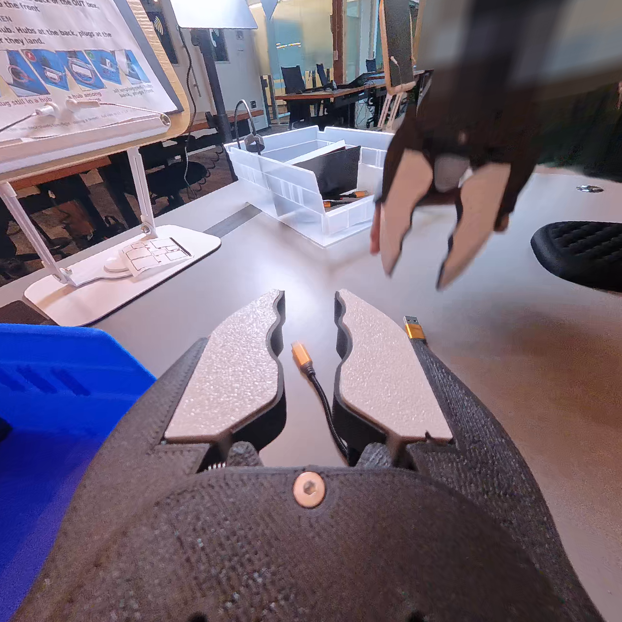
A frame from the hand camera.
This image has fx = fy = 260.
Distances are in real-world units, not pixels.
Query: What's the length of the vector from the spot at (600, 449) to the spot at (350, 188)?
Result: 490 millimeters
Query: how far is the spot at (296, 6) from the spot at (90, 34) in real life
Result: 6763 millimeters
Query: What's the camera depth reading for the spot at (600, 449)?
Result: 161 millimeters
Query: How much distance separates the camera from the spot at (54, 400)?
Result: 168 millimeters
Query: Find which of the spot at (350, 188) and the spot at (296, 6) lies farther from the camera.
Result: The spot at (296, 6)
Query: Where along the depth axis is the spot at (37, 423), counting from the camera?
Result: 191 millimeters
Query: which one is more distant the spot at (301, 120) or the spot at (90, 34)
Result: The spot at (301, 120)
